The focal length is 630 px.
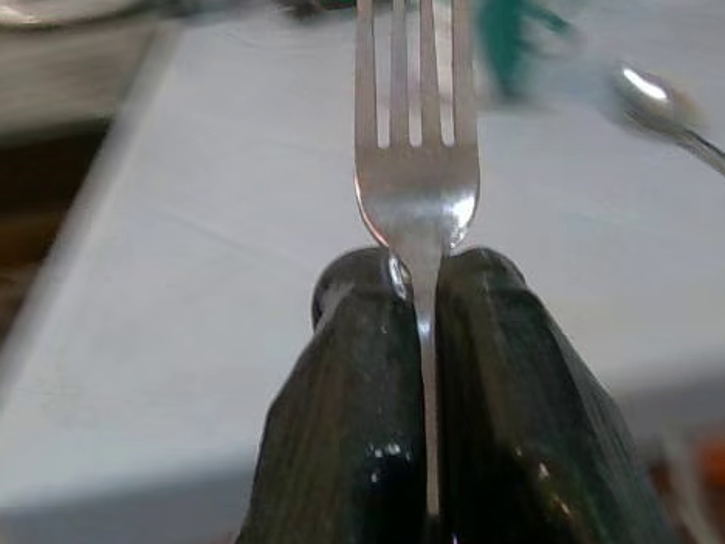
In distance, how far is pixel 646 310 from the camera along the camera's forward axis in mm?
257

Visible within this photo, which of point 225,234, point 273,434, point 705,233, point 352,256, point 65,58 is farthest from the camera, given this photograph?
point 65,58

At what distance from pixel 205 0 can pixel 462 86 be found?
2.970 feet

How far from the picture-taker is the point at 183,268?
326 millimetres

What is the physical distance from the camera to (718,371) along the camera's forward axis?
9.04 inches

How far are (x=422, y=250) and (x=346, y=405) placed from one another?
1.92 inches

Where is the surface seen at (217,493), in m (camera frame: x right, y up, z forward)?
(-0.048, -0.074, 0.211)

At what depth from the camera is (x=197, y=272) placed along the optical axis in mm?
322

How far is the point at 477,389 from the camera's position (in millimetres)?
66

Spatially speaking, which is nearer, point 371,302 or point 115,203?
point 371,302

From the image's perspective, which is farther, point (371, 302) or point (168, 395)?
point (168, 395)

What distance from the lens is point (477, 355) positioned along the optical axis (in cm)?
6.9

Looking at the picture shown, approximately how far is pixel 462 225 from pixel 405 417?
53 millimetres

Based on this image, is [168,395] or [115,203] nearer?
[168,395]

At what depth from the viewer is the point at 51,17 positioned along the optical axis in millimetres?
860

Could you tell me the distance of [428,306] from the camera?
0.102 metres

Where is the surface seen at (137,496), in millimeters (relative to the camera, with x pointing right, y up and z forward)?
(-75, -74, 209)

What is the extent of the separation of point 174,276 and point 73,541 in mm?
142

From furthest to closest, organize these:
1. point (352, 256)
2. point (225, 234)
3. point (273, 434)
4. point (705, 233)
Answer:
point (225, 234), point (705, 233), point (352, 256), point (273, 434)

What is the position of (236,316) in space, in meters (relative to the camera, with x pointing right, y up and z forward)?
(-0.057, -0.020, 0.285)

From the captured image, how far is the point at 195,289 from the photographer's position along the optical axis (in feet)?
1.010

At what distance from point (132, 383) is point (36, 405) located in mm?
36

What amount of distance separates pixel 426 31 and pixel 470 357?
86 millimetres
